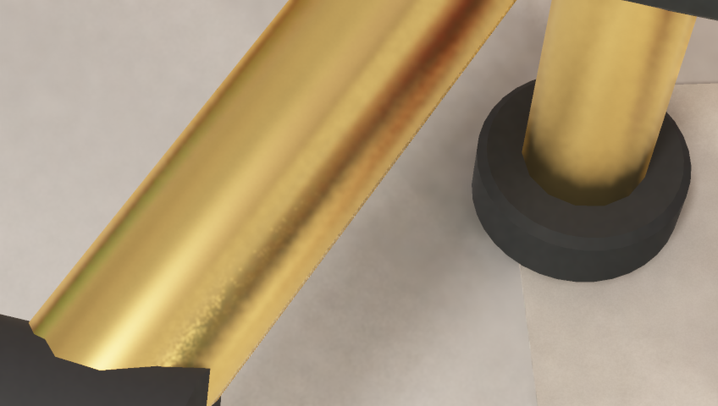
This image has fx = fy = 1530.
Which of the spot at pixel (559, 227) or the spot at pixel (418, 19) is the shorter distance from the camera?

That's the spot at pixel (418, 19).

Which of the spot at pixel (505, 103) or the spot at pixel (354, 68) is the shorter distance from the camera?

That's the spot at pixel (354, 68).

Which of the spot at pixel (699, 46) or the spot at pixel (618, 167) is the shorter distance from the camera?

That's the spot at pixel (618, 167).

how far away is the spot at pixel (76, 348) from the camera in this shot

Somewhere near 40.4 cm.

Find the distance between the spot at pixel (699, 46) and the spot at pixel (418, 19).

Approximately 34.4 cm.

